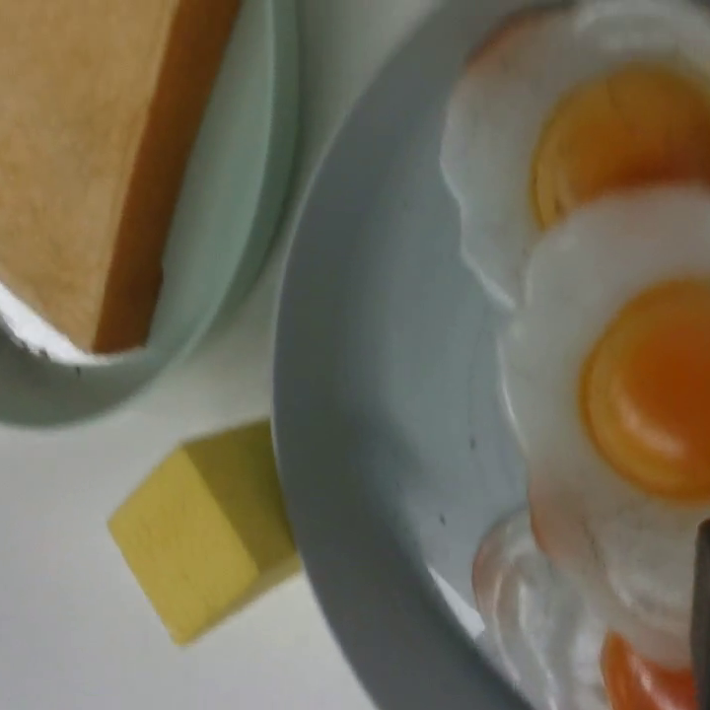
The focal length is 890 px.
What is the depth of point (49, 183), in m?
0.236
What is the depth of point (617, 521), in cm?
17.8
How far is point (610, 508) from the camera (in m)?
0.179
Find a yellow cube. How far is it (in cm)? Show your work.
Location: (197, 526)
Opposite edges: (134, 575), (279, 487)
Size in pixels = √((279 - 134)² + (575 - 487)²) = 170 px
Physical size ≈ 4.2 cm
Distance = focal length × physical size / size in pixels = 890 × 4.2 / 170 = 22.0 cm
